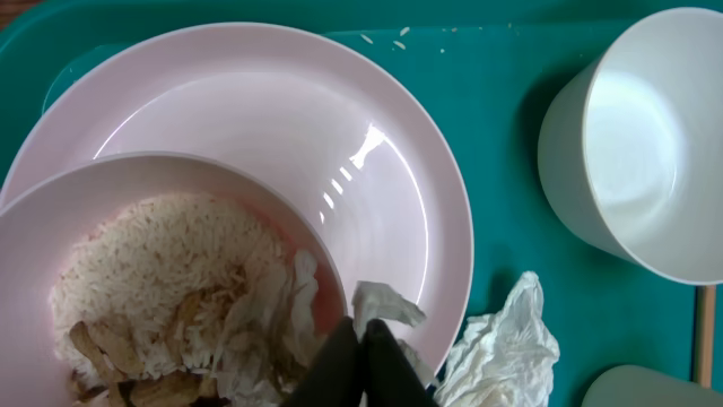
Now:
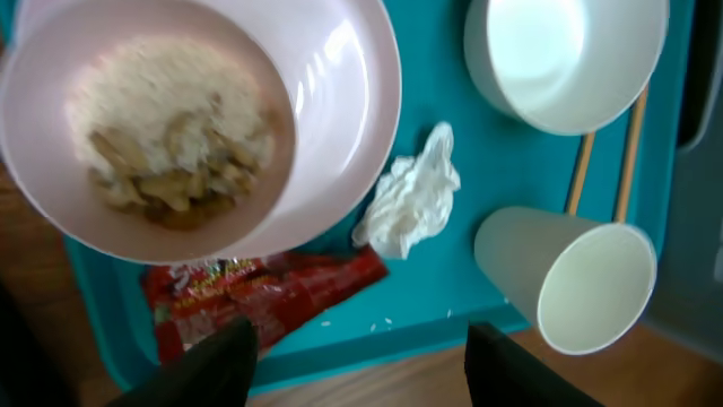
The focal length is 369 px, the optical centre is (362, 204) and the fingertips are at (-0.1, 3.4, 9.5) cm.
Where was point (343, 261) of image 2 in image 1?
out of view
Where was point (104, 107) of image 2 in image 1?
[96, 290]
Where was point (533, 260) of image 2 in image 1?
out of view
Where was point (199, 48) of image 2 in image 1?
[218, 201]
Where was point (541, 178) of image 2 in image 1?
[654, 324]
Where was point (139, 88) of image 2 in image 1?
[142, 262]
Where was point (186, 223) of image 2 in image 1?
out of view
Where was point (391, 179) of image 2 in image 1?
[464, 346]
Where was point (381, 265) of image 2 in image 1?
out of view
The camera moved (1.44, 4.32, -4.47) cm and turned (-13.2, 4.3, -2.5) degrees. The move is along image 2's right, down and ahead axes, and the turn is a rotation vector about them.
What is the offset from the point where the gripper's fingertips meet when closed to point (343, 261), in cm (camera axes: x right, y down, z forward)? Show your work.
Match in image 1: out of view, so can't triangulate
Depth ≈ 21.9 cm
Right of the camera = (x − centre x) × depth ÷ focal length = (343 − 362) × 21.9 ÷ 369 = -1.1 cm
Down from the camera = (y − centre y) × depth ÷ focal length = (261 − 204) × 21.9 ÷ 369 = 3.4 cm
From the fingertips = (right, down, depth) − fingertips = (-1.1, 3.4, 21.9) − (-0.1, 3.4, 9.5) = (-1.0, 0.0, 12.4) cm
If I closed now, would that point be between the fingertips? no
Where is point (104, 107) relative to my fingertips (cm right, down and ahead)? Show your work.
Match in image 1: (96, 290)
Lens distortion: small
Corrected for the turn = (96, 290) rotated by (13.2, -4.3, 2.5) degrees = (57, 193)
Shift in y = 193 − 107 = 86 px
Pixels from centre = 193 − 204 = -11 px
Depth = (focal length × move down − pixels from centre × move ahead) ÷ shift = (369 × 4.32 − (-11) × (-4.47)) ÷ 86 = (1594.08 − 49.17) ÷ 86 = 1544.91 ÷ 86 = 18.0 cm
Right of the camera ≈ -12.8 cm
Down from the camera ≈ -4.8 cm
From the fingertips = (right, down, depth) − fingertips = (-12.8, -4.8, 18.0) − (-0.1, 3.4, 9.5) = (-12.7, -8.2, 8.5) cm
If I closed now, would that point be between the fingertips? no
